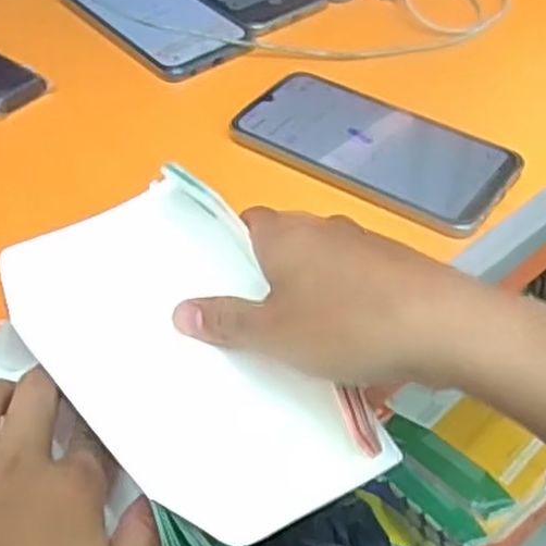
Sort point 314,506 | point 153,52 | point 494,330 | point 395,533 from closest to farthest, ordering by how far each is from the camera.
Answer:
1. point 494,330
2. point 314,506
3. point 153,52
4. point 395,533

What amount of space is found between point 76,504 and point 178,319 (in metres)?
0.099

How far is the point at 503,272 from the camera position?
0.420 m

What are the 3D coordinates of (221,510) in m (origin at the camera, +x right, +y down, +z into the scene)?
(-0.019, 0.086, 0.288)

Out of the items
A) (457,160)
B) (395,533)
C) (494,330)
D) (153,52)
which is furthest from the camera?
(395,533)

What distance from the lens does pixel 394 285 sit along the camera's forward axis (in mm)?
286

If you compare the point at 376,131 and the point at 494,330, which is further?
the point at 376,131

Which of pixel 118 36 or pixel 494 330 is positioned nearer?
pixel 494 330

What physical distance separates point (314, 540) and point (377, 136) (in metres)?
0.529

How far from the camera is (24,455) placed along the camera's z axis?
0.971 feet

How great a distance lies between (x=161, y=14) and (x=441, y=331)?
0.421 metres

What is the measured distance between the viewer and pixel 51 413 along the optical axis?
0.316 meters

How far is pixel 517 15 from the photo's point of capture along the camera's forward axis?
1.984 ft

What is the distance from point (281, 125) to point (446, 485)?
1.898 ft

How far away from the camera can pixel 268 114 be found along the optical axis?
51.0 centimetres

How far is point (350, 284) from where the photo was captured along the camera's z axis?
0.292 m

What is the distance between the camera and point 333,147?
1.594 feet

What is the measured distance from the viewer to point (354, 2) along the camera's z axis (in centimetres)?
62.0

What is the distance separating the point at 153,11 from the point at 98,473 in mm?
409

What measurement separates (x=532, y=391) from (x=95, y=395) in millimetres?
170

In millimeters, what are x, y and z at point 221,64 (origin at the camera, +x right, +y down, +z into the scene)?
(-37, -149, 563)

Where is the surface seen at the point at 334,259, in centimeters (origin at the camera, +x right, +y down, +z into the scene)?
(2.4, -0.5, 30.4)
